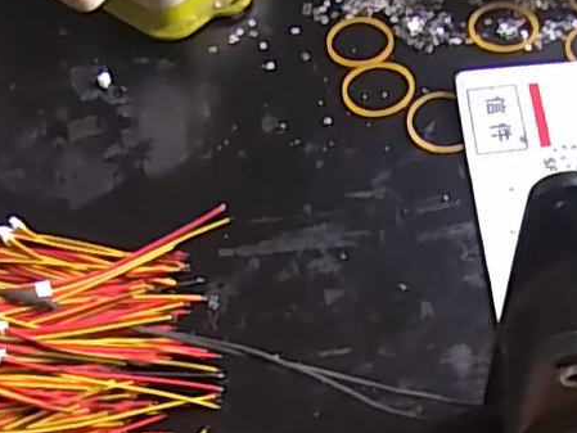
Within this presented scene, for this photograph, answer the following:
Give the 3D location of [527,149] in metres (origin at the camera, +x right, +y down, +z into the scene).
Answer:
(0.094, -0.026, 0.281)

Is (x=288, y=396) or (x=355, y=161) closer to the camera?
(x=288, y=396)

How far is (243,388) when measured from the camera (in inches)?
9.80

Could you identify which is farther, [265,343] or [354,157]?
[354,157]

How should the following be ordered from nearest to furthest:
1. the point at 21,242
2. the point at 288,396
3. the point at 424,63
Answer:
the point at 288,396 < the point at 21,242 < the point at 424,63

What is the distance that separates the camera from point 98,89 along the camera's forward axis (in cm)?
32.7

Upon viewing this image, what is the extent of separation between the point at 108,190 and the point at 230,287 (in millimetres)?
69

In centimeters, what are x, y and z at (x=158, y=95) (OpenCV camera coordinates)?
(-5.6, -5.3, 32.3)

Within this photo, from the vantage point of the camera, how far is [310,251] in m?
0.27

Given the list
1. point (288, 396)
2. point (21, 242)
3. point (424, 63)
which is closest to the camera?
point (288, 396)

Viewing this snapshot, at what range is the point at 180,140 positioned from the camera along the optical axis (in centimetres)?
30.8

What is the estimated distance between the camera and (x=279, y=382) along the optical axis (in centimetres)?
24.9

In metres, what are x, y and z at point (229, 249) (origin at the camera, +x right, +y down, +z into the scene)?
(-0.022, 0.013, 0.278)

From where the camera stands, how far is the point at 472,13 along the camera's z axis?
1.062 ft

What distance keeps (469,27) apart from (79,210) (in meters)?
0.18

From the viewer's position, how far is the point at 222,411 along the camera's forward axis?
24.5cm

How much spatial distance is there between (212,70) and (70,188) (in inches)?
3.14

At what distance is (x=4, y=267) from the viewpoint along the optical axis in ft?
0.91

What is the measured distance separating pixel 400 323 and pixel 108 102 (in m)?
0.16

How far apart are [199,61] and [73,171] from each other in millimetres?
74

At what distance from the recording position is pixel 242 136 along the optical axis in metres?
0.30

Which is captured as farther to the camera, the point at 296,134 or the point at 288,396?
the point at 296,134

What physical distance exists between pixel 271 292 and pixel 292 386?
0.117 feet
